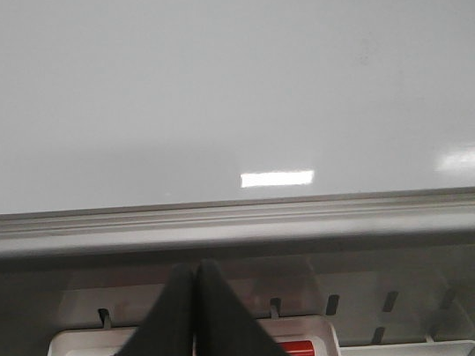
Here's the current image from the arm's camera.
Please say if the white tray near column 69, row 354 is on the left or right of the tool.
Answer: Left
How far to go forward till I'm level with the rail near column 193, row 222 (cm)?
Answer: Roughly 7.6 centimetres
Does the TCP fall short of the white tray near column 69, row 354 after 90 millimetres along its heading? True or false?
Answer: True
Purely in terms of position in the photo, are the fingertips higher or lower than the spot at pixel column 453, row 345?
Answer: Higher
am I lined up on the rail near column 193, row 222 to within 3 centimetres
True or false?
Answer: True
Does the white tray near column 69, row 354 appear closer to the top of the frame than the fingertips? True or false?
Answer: False
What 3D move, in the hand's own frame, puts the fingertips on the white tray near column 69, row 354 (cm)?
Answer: Left 8.9 centimetres / down 15.6 centimetres / forward 14.8 centimetres
